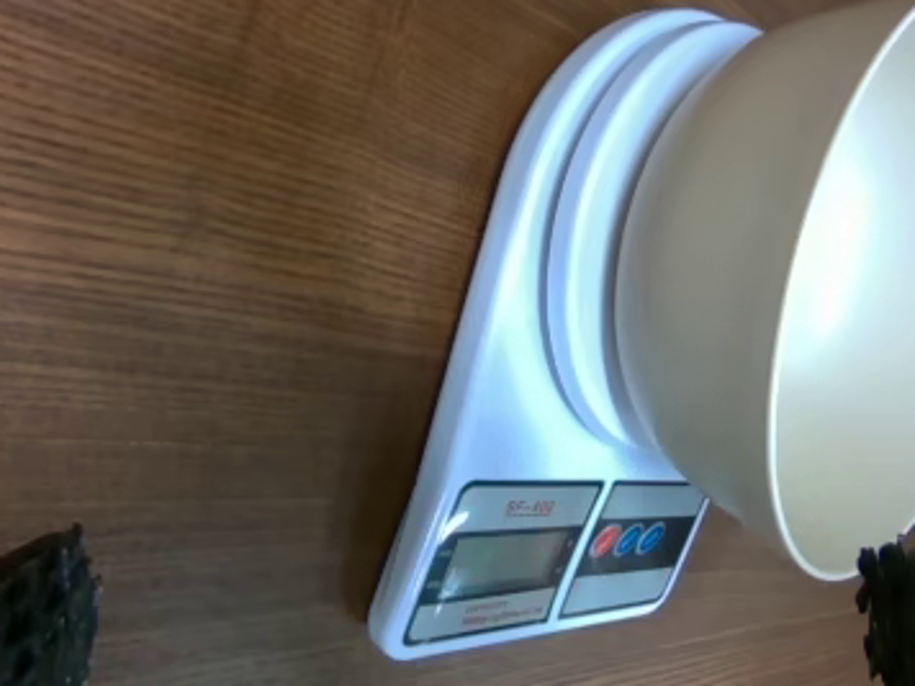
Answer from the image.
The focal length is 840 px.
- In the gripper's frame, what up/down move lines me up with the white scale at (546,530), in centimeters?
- Go 11.8 cm down.
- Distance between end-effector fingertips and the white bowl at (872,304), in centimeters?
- The gap is 25.0 cm.
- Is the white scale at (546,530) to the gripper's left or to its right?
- Should be right.
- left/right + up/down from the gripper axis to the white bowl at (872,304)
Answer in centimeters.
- You'd move 13.6 cm right and 6.5 cm down.
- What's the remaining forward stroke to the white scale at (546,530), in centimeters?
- 14.1 cm or so.
